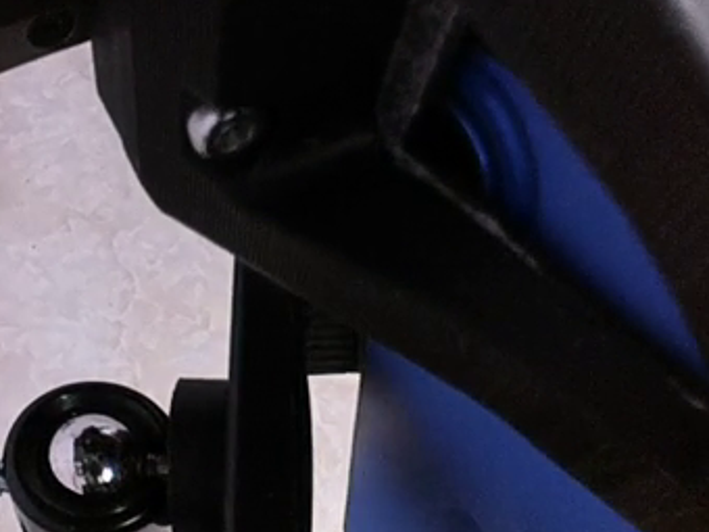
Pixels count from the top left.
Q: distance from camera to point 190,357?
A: approx. 357 millimeters
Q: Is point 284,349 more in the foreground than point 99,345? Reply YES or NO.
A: YES
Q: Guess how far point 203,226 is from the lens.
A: approx. 72 millimeters
